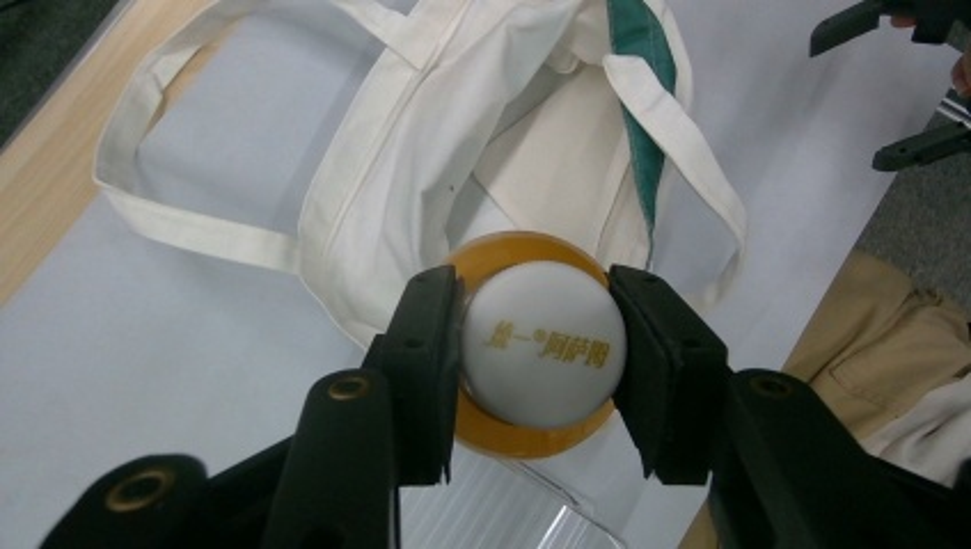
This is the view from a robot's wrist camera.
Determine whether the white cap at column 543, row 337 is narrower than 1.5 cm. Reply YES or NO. NO
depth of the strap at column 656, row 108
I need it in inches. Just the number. 11.3
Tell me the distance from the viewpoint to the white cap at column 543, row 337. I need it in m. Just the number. 0.089
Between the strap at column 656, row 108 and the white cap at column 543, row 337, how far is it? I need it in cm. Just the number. 24.1
